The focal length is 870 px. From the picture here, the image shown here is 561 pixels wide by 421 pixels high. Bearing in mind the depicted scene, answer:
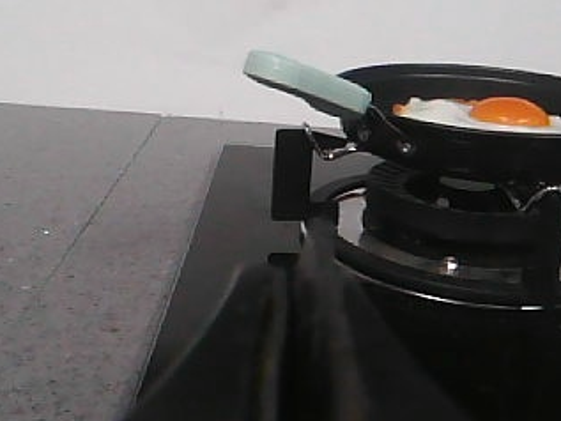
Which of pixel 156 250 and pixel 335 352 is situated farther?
pixel 156 250

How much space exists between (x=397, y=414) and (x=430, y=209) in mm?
356

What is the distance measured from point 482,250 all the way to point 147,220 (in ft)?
0.63

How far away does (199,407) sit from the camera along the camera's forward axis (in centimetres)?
8.4

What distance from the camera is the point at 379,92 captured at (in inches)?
19.99

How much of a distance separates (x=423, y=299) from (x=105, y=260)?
0.527ft

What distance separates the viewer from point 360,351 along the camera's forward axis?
9.6 cm

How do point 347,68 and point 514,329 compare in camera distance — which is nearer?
point 514,329

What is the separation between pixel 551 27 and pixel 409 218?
0.36m

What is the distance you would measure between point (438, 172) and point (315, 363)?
0.31 m

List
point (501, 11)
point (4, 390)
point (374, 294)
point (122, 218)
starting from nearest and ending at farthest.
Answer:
point (4, 390) → point (374, 294) → point (122, 218) → point (501, 11)

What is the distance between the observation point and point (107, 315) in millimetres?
387

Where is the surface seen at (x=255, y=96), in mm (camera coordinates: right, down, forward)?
(-22, -99, 746)

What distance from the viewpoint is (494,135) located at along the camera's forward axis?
374 millimetres

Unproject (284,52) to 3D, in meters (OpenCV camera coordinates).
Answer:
(0.003, -0.135, 0.731)

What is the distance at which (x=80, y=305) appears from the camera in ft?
1.30

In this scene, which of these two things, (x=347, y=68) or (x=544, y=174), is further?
(x=347, y=68)

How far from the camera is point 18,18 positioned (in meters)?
0.72

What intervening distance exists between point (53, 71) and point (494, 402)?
0.53 m

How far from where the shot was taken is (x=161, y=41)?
72.9 centimetres

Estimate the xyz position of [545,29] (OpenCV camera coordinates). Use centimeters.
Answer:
(22.5, -15.3, 72.1)

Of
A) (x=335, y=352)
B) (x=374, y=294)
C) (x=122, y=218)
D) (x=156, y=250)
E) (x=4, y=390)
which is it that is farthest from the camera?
(x=122, y=218)

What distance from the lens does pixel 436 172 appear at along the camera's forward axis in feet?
1.31
